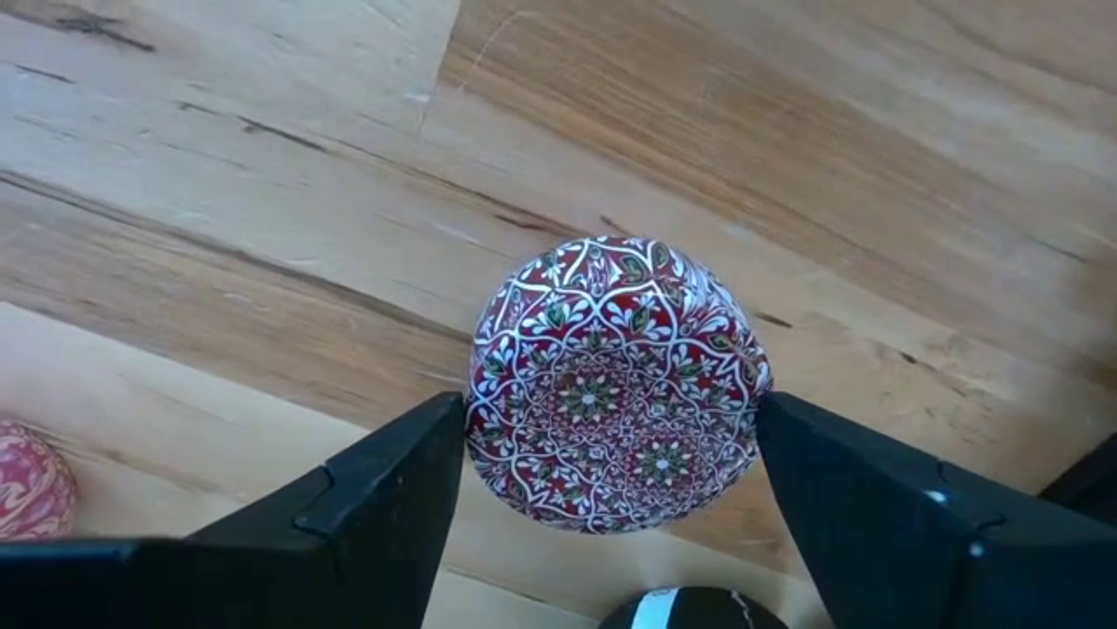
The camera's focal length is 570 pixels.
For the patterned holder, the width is 55 millimeters.
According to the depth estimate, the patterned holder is 104 millimeters from the camera.
